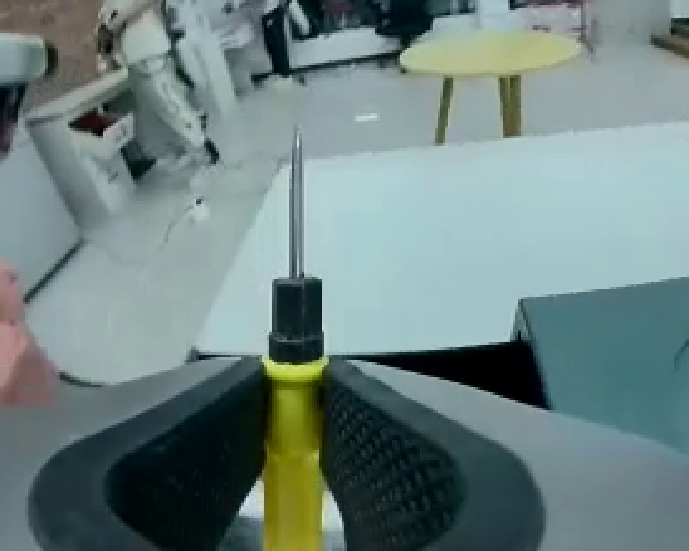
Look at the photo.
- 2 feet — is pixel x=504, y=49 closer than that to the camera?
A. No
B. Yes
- A
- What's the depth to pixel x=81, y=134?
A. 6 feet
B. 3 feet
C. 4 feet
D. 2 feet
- A
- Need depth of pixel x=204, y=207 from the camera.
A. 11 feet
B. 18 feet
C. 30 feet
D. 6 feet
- D
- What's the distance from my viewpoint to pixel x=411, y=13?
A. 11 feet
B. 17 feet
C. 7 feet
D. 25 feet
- A
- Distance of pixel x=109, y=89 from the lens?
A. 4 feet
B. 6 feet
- B
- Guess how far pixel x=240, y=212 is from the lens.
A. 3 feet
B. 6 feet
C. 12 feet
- B
